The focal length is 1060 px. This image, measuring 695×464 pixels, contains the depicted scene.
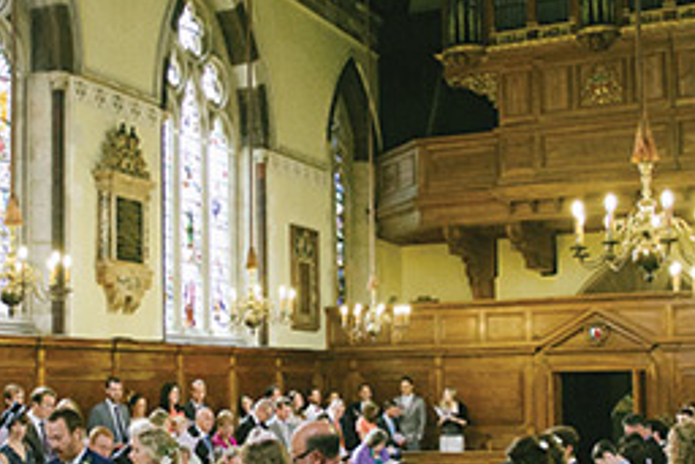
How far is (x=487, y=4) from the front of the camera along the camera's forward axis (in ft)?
55.5

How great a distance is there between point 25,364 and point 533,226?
9.05 metres

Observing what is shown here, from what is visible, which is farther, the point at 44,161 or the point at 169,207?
the point at 169,207

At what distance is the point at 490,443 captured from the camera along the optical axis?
53.4 feet

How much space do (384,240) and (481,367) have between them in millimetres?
3863

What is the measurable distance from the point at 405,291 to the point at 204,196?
6288 mm

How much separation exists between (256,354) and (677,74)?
24.0 feet

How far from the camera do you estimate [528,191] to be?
16.1 metres

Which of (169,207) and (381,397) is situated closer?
(169,207)

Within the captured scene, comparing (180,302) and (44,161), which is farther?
(180,302)

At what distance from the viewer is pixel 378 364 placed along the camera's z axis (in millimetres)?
17219

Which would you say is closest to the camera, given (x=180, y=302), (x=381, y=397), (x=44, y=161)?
(x=44, y=161)

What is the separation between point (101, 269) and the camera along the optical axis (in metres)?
12.4

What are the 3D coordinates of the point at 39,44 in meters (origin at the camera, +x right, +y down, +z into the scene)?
(-3.60, -2.18, 12.35)

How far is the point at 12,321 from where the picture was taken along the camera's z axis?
445 inches

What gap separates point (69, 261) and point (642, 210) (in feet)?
21.4

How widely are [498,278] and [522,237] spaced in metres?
2.29

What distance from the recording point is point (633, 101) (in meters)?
16.0

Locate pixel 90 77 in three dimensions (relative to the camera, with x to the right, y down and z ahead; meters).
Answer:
(-3.05, -1.83, 12.56)

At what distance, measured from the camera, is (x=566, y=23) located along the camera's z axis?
1647 cm

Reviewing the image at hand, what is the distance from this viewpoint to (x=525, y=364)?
16393 mm

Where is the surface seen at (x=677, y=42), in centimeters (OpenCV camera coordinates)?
(474, -272, 1605)

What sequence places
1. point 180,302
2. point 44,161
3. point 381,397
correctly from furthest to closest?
1. point 381,397
2. point 180,302
3. point 44,161
